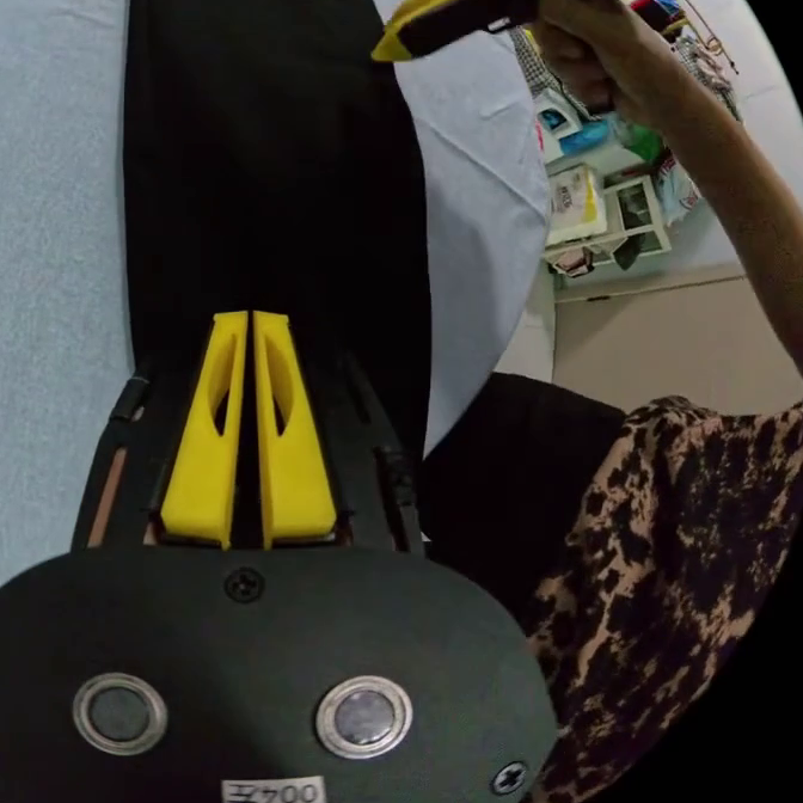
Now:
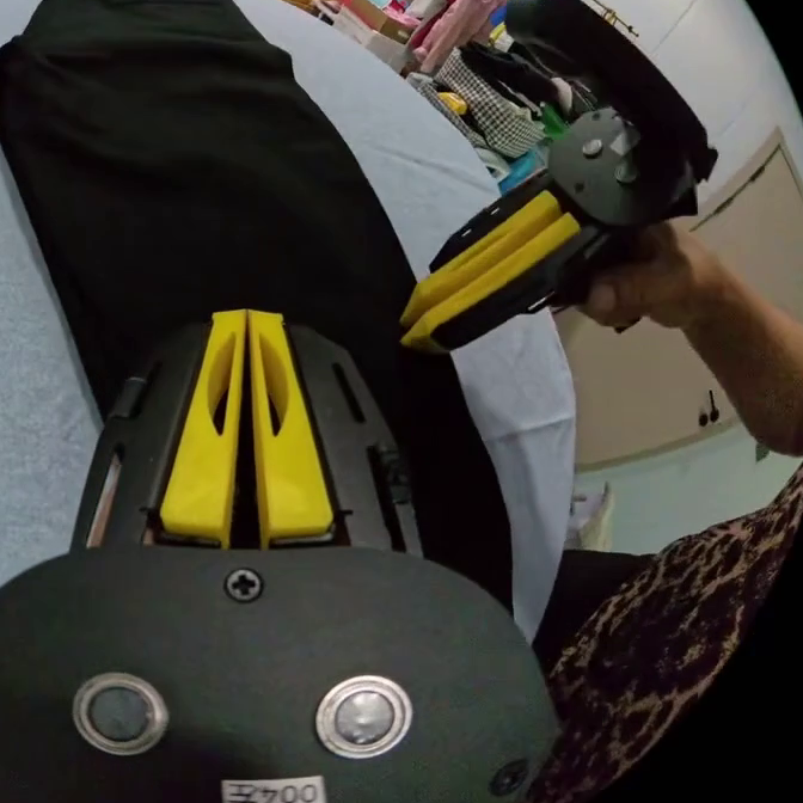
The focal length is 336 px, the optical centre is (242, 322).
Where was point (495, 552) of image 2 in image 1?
[410, 200]
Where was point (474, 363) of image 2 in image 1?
[418, 75]
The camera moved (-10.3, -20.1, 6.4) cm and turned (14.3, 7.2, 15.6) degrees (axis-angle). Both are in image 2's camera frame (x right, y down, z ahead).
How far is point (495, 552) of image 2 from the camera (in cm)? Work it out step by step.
In image 1: (410, 200)
Lens distortion: too large to triangulate
Estimated depth ≈ 15.2 cm
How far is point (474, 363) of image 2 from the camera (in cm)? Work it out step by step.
In image 1: (418, 75)
Lens distortion: too large to triangulate
Estimated depth ≈ 20.6 cm
